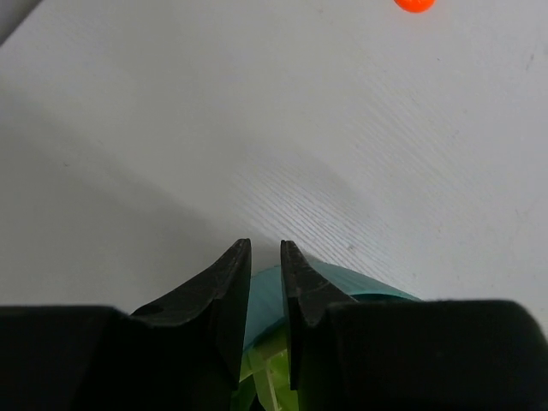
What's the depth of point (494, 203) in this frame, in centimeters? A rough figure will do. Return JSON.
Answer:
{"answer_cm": 29}
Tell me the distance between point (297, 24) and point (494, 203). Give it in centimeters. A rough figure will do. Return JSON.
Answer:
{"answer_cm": 22}
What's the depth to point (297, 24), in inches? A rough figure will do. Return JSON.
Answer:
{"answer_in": 9}
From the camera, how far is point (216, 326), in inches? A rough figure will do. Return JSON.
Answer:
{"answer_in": 3}
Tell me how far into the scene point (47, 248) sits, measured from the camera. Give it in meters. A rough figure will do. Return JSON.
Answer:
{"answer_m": 0.20}
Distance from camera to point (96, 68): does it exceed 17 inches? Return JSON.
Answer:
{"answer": false}
